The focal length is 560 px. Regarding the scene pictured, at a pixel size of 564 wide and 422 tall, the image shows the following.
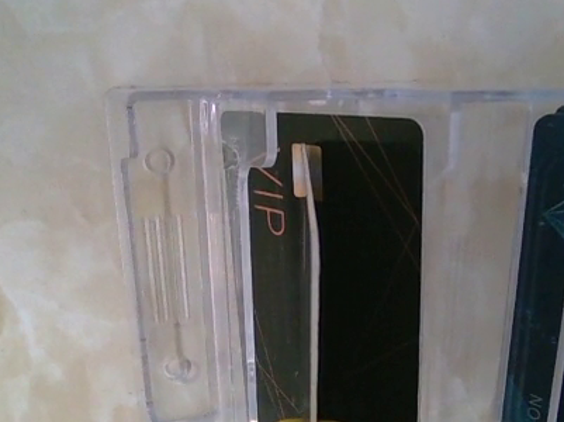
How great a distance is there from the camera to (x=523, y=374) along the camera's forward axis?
0.106m

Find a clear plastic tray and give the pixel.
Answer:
(170, 307)

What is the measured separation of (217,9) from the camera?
14.6cm

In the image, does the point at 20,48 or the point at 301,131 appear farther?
the point at 20,48

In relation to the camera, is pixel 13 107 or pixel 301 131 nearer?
pixel 301 131

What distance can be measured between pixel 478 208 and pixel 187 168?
0.094 metres

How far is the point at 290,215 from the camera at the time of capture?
11.5cm

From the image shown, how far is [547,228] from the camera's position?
9.8 centimetres

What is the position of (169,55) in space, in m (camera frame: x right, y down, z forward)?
(-0.029, -0.040, 0.145)

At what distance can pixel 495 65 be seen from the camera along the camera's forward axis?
169mm

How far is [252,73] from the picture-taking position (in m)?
0.152

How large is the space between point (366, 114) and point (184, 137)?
6.7 cm

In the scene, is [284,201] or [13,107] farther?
[13,107]

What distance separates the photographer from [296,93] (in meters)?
0.156

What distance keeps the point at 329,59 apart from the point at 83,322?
0.330ft

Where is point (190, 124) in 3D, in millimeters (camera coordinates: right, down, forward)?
(-24, -23, 150)

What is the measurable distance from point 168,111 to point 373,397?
89mm

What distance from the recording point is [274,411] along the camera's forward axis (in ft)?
0.417
